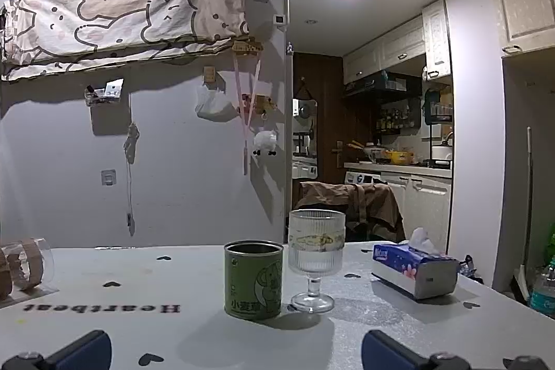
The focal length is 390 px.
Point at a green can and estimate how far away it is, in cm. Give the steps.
Pixel: (252, 262)
Edges: (224, 280), (281, 280)
Apparent size = 281 - 224 = 57 px
True size ~ 6.9 cm
Distance from the camera = focal length * true size / apparent size = 390 * 6.9 / 57 = 47.2 cm
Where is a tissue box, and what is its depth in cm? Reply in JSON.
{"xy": [423, 274], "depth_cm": 49.1}
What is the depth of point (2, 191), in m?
1.300
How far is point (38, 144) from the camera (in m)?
1.289
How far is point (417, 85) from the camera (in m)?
2.809
